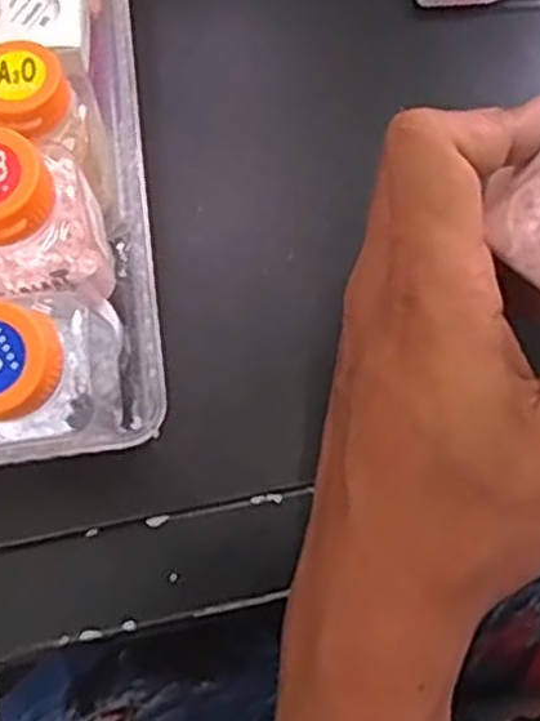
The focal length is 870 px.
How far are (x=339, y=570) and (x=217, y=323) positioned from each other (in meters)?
0.412

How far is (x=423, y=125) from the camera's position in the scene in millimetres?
224

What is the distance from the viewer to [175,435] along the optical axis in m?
0.628

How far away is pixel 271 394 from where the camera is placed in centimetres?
65.0

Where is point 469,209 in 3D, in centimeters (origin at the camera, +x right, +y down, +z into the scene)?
(5.3, -4.1, 22.7)

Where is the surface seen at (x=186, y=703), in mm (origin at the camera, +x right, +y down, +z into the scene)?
(-41, 163, 456)

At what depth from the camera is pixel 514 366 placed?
0.805 feet

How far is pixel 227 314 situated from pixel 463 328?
0.434 m

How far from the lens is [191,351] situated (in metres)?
0.639

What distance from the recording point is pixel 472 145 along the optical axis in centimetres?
22.7

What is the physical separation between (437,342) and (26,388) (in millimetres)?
105

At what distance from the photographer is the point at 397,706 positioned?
24.5cm

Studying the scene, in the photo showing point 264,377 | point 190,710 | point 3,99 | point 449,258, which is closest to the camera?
point 449,258

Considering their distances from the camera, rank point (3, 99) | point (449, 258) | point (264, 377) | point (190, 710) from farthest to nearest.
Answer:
1. point (264, 377)
2. point (190, 710)
3. point (3, 99)
4. point (449, 258)

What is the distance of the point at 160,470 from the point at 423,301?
409 millimetres

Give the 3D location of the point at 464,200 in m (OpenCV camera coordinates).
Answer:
(0.051, -0.043, 0.226)

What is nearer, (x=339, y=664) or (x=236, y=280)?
(x=339, y=664)

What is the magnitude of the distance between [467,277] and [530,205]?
0.039 meters

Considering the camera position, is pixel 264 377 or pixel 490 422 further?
pixel 264 377

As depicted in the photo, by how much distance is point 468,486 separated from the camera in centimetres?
23.2

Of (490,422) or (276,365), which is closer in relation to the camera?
(490,422)

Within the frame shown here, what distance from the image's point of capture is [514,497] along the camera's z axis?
23.3cm

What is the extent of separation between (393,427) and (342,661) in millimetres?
64
